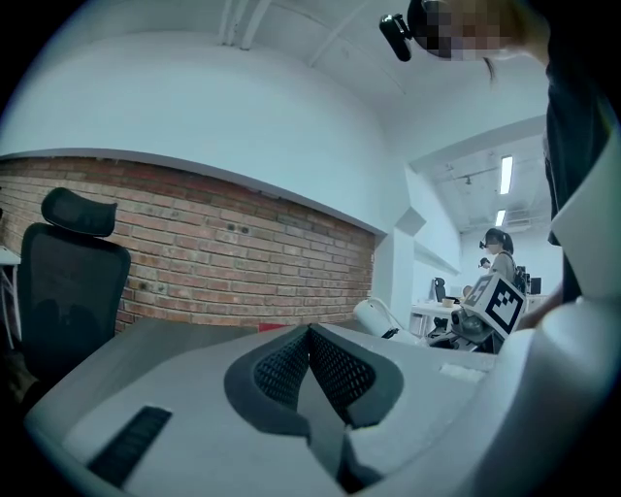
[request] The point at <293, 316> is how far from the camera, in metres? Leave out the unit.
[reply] 0.848
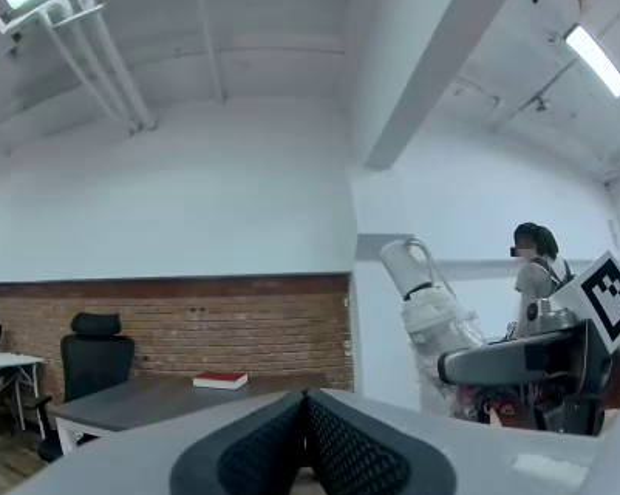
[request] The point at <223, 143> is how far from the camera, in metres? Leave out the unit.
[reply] 1.889
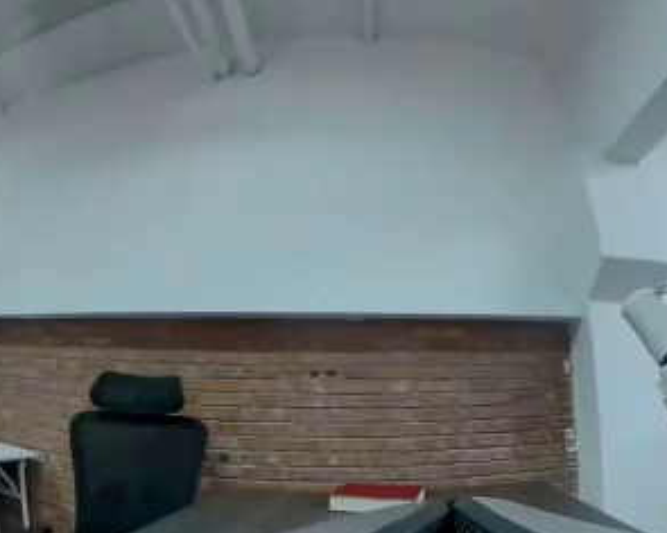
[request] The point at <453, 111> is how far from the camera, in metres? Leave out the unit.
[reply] 1.717
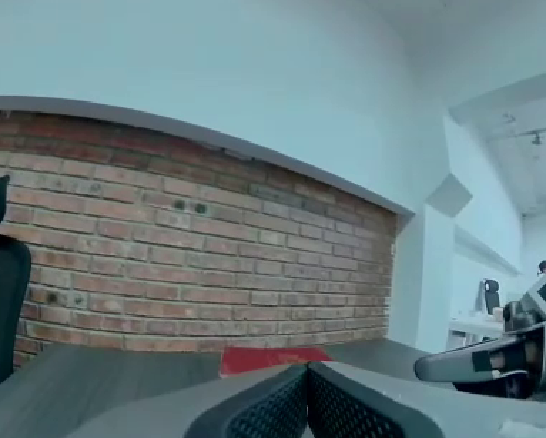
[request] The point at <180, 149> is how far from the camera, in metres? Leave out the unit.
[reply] 0.785
